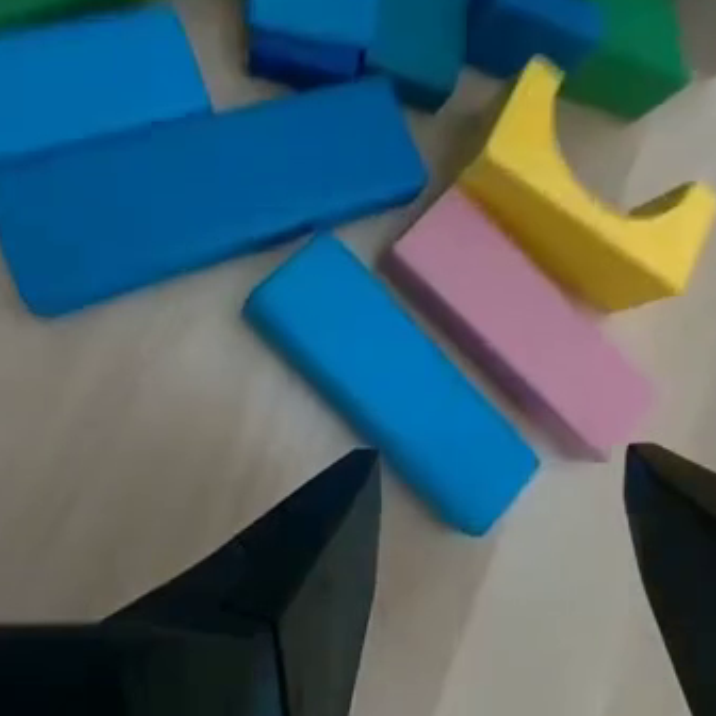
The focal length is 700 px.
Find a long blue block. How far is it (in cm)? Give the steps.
Pixel: (148, 203)
Edges: (2, 250), (404, 119)
Size in pixels = √((404 - 2)² + (250 - 119)²) = 423 px
True size ≈ 8.9 cm
Depth = focal length × true size / size in pixels = 700 × 8.9 / 423 = 14.7 cm
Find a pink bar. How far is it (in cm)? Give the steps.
Pixel: (459, 267)
Edges: (486, 369), (560, 293)
Size in pixels = √((560 - 486)² + (369 - 293)²) = 106 px
True size ≈ 2.6 cm
Depth = focal length × true size / size in pixels = 700 × 2.6 / 106 = 17.2 cm
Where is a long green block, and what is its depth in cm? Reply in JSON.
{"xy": [629, 75], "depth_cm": 17.9}
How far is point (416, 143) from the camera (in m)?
0.163
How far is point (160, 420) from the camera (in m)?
0.151
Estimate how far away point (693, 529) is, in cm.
8.0
